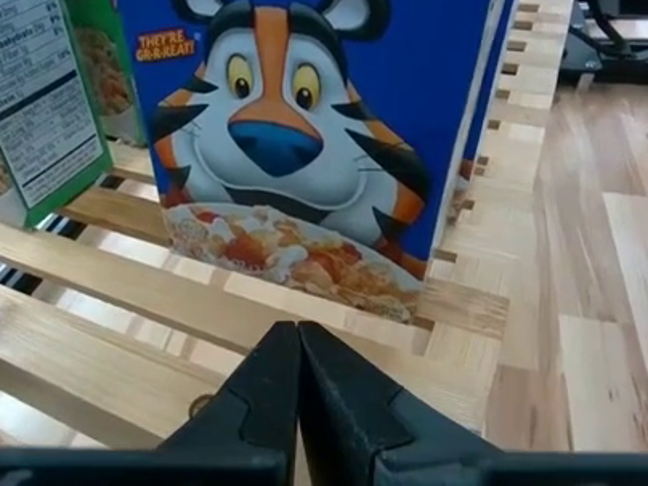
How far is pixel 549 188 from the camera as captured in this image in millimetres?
462

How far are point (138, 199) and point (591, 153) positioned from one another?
17.72 inches

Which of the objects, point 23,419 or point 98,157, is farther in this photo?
point 23,419

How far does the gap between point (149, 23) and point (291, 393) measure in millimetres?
80

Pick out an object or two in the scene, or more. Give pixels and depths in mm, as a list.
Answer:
- blue tiger box (297,108): 105 mm

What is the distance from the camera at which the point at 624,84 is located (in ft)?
1.955

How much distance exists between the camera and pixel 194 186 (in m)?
0.129

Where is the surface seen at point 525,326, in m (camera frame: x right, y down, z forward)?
(0.127, 0.054, 0.352)

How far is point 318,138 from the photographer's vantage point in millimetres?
108

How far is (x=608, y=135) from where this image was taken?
52.1 cm

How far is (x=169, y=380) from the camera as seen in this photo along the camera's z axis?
0.121 meters

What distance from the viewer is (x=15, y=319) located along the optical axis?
133mm

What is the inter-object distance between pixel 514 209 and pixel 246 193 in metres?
0.091

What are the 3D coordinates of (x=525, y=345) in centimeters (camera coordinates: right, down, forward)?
(12.4, 6.4, 34.1)

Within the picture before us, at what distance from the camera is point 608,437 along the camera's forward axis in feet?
0.972

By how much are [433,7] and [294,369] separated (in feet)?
0.201

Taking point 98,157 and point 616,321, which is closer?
point 98,157

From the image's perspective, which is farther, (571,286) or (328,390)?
(571,286)
